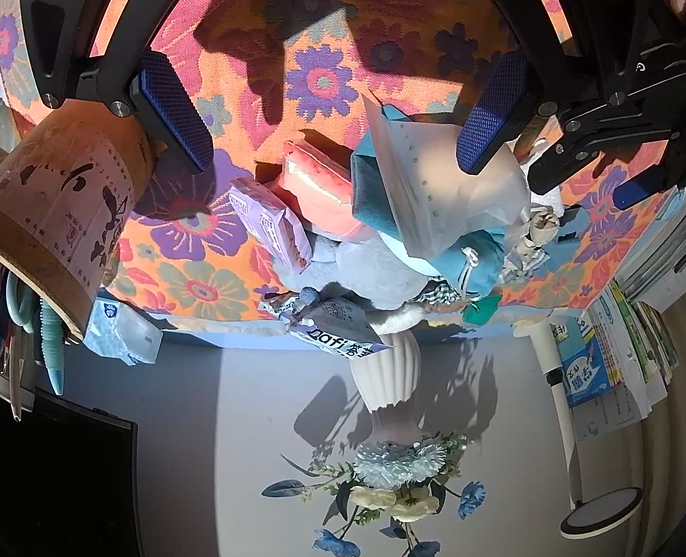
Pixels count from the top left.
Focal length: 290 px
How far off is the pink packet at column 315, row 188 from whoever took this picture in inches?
approx. 6.0 inches

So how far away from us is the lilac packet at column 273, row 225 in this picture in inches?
approx. 5.8 inches

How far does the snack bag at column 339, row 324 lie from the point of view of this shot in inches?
approx. 8.7 inches

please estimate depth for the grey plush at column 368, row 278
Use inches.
approx. 8.1 inches

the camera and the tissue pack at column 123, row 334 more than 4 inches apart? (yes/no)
yes

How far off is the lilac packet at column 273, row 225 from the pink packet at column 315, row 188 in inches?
approx. 1.2 inches

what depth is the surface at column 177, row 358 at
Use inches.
approx. 16.8 inches

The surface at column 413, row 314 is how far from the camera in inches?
approx. 11.1 inches

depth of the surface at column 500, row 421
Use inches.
approx. 17.4 inches

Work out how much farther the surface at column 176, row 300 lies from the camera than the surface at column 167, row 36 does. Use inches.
approx. 8.1 inches

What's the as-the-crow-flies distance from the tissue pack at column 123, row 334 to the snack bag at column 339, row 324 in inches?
approx. 10.6 inches

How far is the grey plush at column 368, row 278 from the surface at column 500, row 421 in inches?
approx. 18.0 inches

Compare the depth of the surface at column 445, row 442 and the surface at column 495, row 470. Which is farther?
the surface at column 495, row 470

